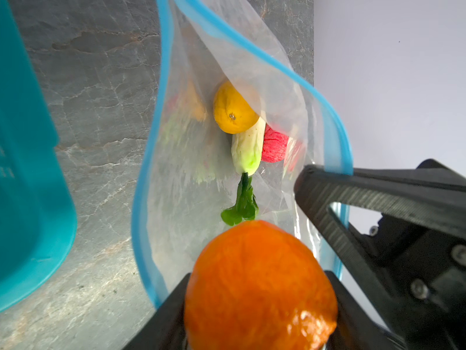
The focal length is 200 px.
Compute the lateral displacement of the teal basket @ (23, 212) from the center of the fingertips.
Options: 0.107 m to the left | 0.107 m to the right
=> 0.107 m to the left
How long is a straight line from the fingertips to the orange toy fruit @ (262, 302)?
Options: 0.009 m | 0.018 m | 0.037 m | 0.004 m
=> 0.037 m
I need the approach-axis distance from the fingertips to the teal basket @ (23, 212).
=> 0.014 m
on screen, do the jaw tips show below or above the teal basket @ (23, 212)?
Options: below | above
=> below
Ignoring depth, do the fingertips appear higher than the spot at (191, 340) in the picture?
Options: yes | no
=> yes
